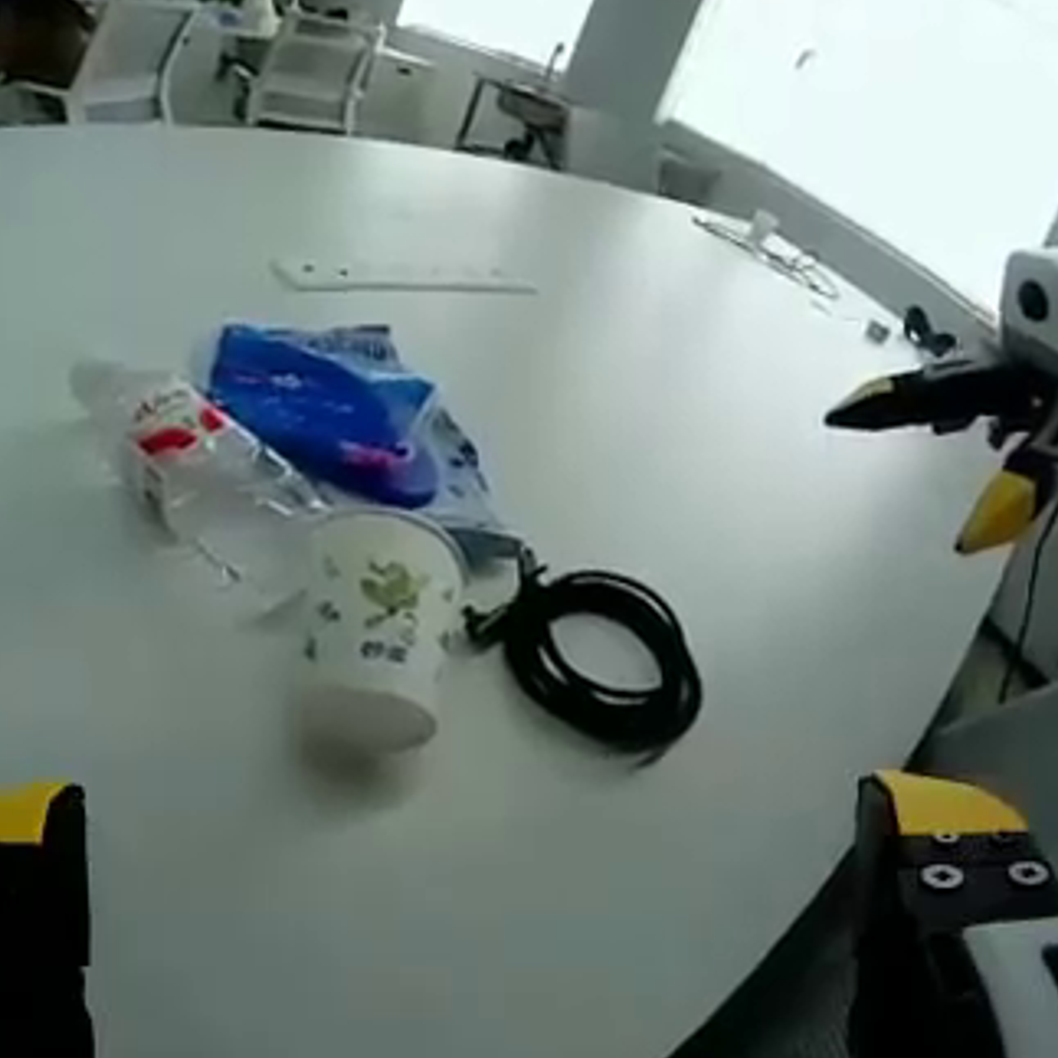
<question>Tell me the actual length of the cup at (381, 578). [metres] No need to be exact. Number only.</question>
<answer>0.10</answer>
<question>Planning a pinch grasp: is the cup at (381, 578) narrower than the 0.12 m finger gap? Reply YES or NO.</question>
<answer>YES</answer>
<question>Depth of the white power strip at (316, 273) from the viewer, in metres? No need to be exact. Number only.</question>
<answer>0.59</answer>
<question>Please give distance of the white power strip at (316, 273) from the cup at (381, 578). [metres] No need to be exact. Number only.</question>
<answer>0.42</answer>
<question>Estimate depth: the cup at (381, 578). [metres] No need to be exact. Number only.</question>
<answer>0.26</answer>
